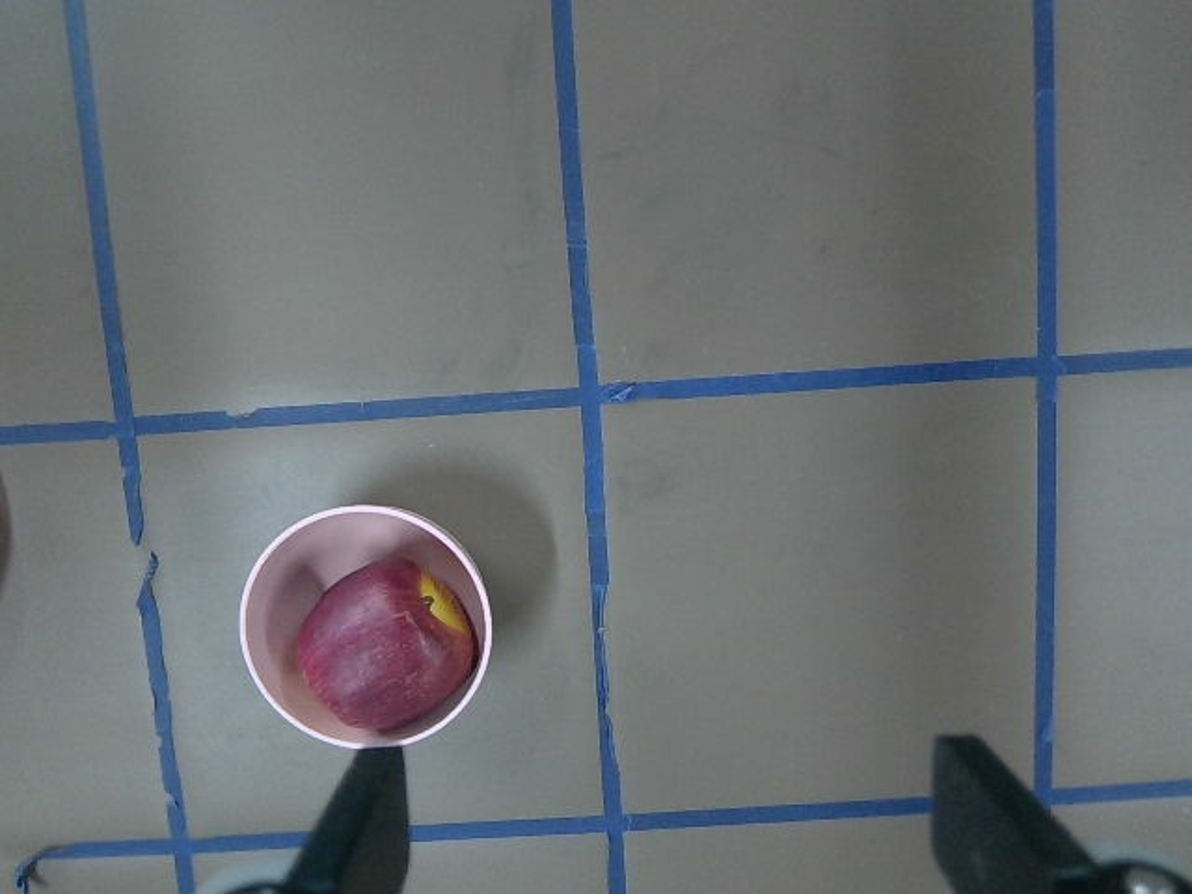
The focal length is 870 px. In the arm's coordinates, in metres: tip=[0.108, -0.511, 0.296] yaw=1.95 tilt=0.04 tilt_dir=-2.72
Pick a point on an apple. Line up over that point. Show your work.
Apple: at (386, 641)
Going straight down, the gripper lands at: (629, 521)
Gap right in the picture ≈ -0.113 m
Gap up in the picture ≈ -0.043 m
Picture right, in the arm's axes = (cos(yaw), sin(yaw)) = (cos(1.95), sin(1.95)) = (-0.370, 0.929)
Picture up, in the arm's axes = (-sin(yaw), cos(yaw)) = (-0.929, -0.370)
Move = gap right * picture right + gap up * picture up = -0.113 * (-0.370, 0.929) + (-0.043) * (-0.929, -0.370) = (0.082, -0.089) m
Target = tip + move = (0.108, -0.511) + (0.082, -0.089) = (0.190, -0.600) m
Length of the move = sqrt(0.082^2 + (-0.089)^2) = 0.121 m
Lined up already (within 0.02 m)? 0.121 >= 0.02, so no
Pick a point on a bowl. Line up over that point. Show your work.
Bowl: at (328, 544)
Going straight down, the gripper lands at: (629, 521)
Gap right in the picture ≈ -0.157 m
Gap up in the picture ≈ -0.007 m
Picture right, in the arm's axes = (cos(yaw), sin(yaw)) = (cos(1.95), sin(1.95)) = (-0.370, 0.929)
Picture up, in the arm's axes = (-sin(yaw), cos(yaw)) = (-0.929, -0.370)
Move = gap right * picture right + gap up * picture up = -0.157 * (-0.370, 0.929) + (-0.007) * (-0.929, -0.370) = (0.065, -0.143) m
Target = tip + move = (0.108, -0.511) + (0.065, -0.143) = (0.173, -0.654) m
Length of the move = sqrt(0.065^2 + (-0.143)^2) = 0.157 m
Lined up already (within 0.02 m)? 0.157 >= 0.02, so no
